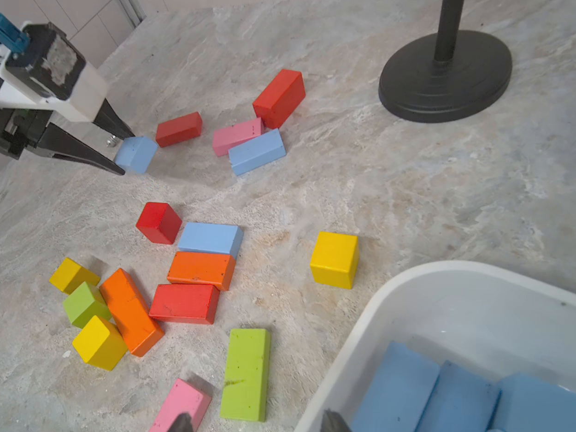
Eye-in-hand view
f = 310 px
Prompt: Vertical offset of the white tub at (449,272) w.r.t. gripper axis, gripper frame. Use a full sentence.
Response: In the wrist view, the vertical jog that puts the tool tip in line with the white tub at (449,272) is 0.1 centimetres up.

Prompt: how far left or right do the fingers have to go to be in line with the white tub at (449,272)
Use a full sentence.
Response: In the left-right direction, the white tub at (449,272) is displaced from the claw by 10.5 centimetres right.

Prompt: How far must you still advance to be level with the white tub at (449,272)? Use a full sentence.
Response: The forward offset of the white tub at (449,272) from the gripper's fingertips along the tool axis is 8.6 centimetres.

